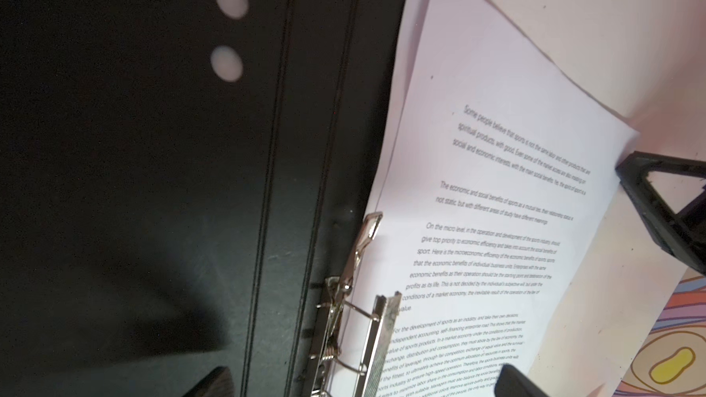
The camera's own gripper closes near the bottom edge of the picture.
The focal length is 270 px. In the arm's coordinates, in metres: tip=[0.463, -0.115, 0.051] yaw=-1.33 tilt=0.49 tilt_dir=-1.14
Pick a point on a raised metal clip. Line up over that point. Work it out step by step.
Raised metal clip: at (374, 353)
Going straight down, the gripper lands at: (326, 333)
Gap right in the picture ≈ 0.014 m
Gap up in the picture ≈ -0.001 m
Picture right, in the arm's axes = (cos(yaw), sin(yaw)) = (cos(-1.33), sin(-1.33)) = (0.238, -0.971)
Picture up, in the arm's axes = (-sin(yaw), cos(yaw)) = (0.971, 0.238)
Move = gap right × picture right + gap up × picture up = 0.014 × (0.238, -0.971) + (-0.001) × (0.971, 0.238) = (0.002, -0.014) m
New position = tip + move = (0.463, -0.115) + (0.002, -0.014) = (0.465, -0.129) m
Length of the move = √(0.002² + (-0.014)²) = 0.014 m
Already lined up (within 0.02 m)? 0.014 < 0.02, so yes
